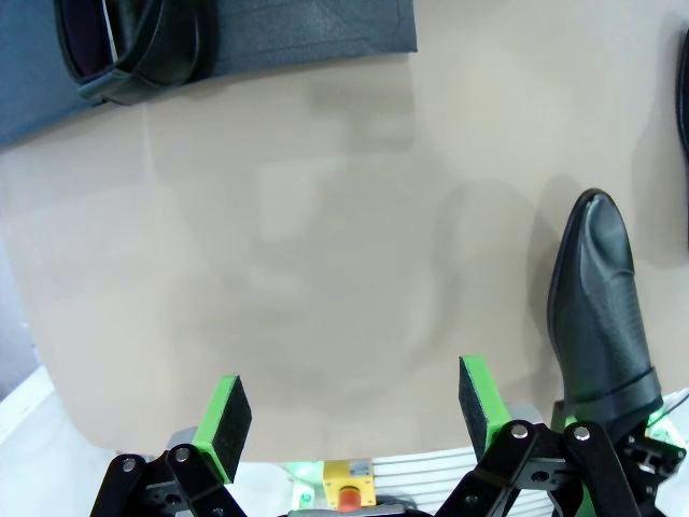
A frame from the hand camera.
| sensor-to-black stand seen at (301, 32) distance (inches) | 8 |
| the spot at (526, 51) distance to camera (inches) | 10 |
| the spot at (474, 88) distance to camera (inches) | 11 |
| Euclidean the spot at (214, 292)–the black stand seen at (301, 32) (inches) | 9 |
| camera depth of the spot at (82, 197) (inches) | 12 |
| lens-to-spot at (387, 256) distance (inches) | 13 |
